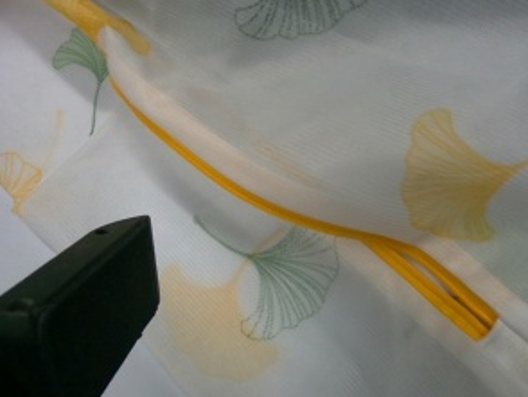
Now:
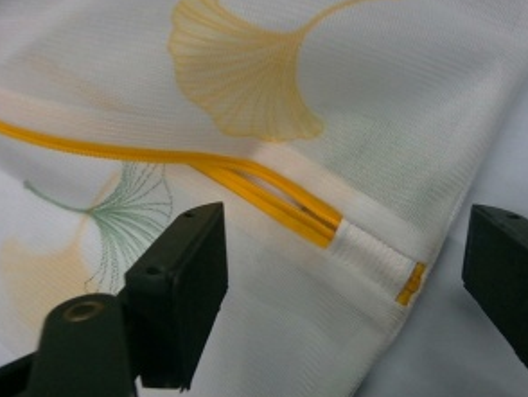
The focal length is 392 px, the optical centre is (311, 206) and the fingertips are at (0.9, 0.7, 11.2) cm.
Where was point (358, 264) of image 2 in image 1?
[508, 364]
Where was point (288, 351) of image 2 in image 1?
out of view
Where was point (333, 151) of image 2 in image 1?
[498, 257]
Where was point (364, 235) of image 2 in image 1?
[518, 339]
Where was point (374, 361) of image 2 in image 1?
out of view
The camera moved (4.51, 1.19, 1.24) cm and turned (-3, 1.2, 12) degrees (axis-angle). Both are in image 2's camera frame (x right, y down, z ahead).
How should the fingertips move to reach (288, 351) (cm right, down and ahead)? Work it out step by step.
Match in image 1: out of view, so can't triangulate
Depth by eye: about 10.6 cm
Right of the camera = (x - centre x) * depth / focal length = (288 - 311) * 10.6 / 392 = -0.6 cm
Down from the camera = (y - centre y) * depth / focal length = (351 - 206) * 10.6 / 392 = 3.9 cm
From the fingertips = (right, down, depth) - fingertips = (-0.6, 3.9, 10.6) - (0.9, 0.7, 11.2) = (-1.5, 3.2, -0.6) cm
Between the fingers? no
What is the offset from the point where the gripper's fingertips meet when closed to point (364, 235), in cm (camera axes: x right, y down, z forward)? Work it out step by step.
Match in image 1: (518, 339)
Lens distortion: small
With the camera's turn undone = (518, 339) rotated by (3, -1.2, -12) degrees = (525, 272)
Parallax in x = 525 - 364 = 161 px
Pixels from centre = 525 - 311 = 214 px
Depth = (focal length * move right - pixels from centre * move ahead) / parallax = (392 * 4.51 - 214 * 1.24) / 161 = (1767.92 - 265.36) / 161 = 1502.56 / 161 = 9.3 cm
Right of the camera = (x - centre x) * depth / focal length = (364 - 311) * 9.3 / 392 = 1.3 cm
Down from the camera = (y - centre y) * depth / focal length = (235 - 206) * 9.3 / 392 = 0.7 cm
From the fingertips = (right, down, depth) - fingertips = (1.3, 0.7, 9.3) - (0.9, 0.7, 11.2) = (0.4, 0.0, -1.9) cm
Between the fingers? yes
